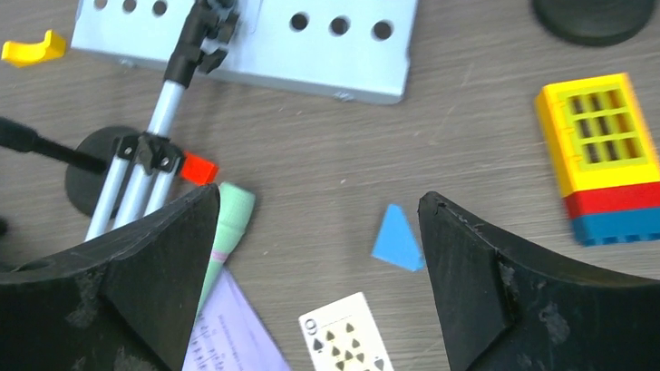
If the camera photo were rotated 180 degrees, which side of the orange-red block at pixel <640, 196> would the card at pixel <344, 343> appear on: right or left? right
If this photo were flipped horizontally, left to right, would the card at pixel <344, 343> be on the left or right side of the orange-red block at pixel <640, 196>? right
